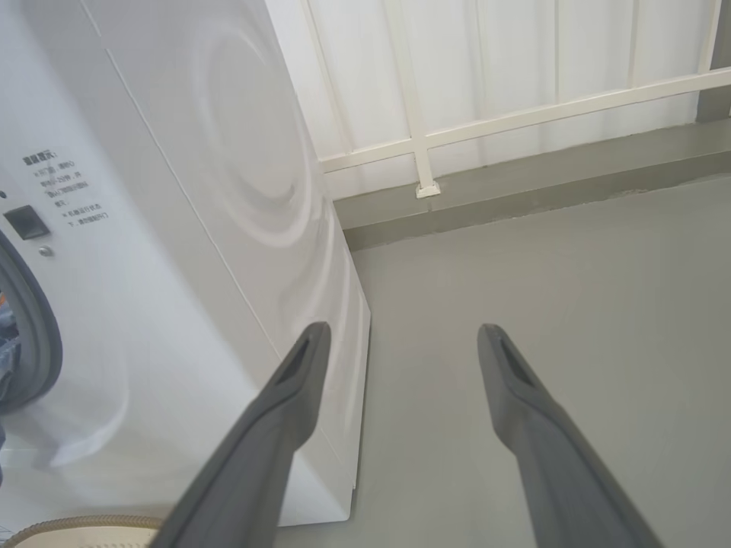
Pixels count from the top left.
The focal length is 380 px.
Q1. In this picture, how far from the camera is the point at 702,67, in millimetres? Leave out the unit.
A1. 996

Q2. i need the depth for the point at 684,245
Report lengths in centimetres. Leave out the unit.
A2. 76.7

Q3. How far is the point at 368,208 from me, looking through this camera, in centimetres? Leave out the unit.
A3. 124.2

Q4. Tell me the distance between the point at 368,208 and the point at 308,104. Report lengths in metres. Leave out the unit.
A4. 0.344

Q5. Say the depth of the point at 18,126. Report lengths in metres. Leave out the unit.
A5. 0.223

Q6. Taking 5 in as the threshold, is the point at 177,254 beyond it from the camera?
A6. Yes.

